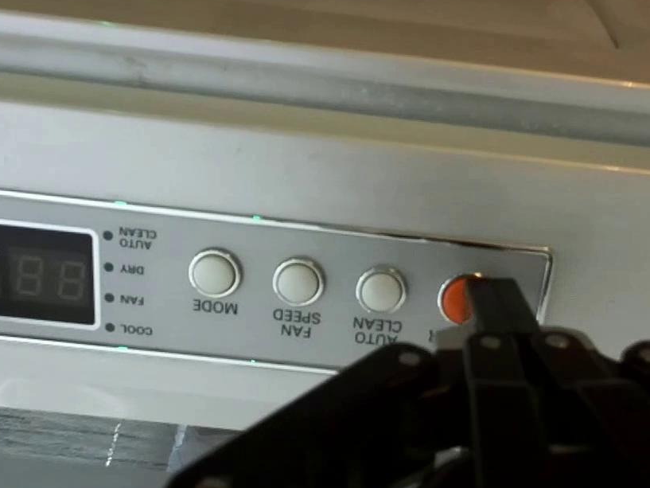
distance from camera to point 519,78?
Answer: 165 mm
Point 102,65 from the orange button @ 453,298, distance?
Answer: 129 mm
Could you estimate how far the orange button @ 453,298 is from the camera?
Answer: 178 mm
